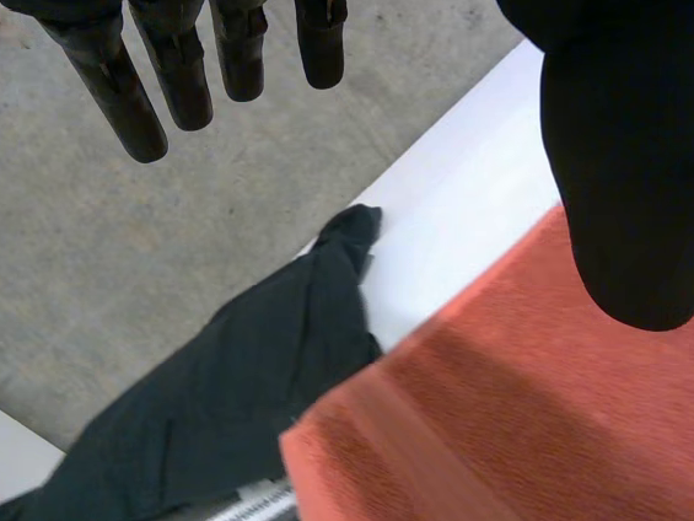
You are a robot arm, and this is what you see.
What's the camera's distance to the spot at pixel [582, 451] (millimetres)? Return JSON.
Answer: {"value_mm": 189}
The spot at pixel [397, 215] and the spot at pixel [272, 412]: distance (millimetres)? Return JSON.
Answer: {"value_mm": 275}
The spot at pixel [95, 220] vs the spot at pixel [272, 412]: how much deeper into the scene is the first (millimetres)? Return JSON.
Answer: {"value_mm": 271}
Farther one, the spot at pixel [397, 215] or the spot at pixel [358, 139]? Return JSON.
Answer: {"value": "spot at pixel [358, 139]"}
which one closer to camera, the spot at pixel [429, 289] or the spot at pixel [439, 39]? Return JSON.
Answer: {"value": "spot at pixel [429, 289]"}
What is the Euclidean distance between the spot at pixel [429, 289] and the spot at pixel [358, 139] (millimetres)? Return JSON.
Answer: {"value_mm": 350}
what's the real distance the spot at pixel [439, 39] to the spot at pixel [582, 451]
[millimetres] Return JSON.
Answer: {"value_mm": 598}
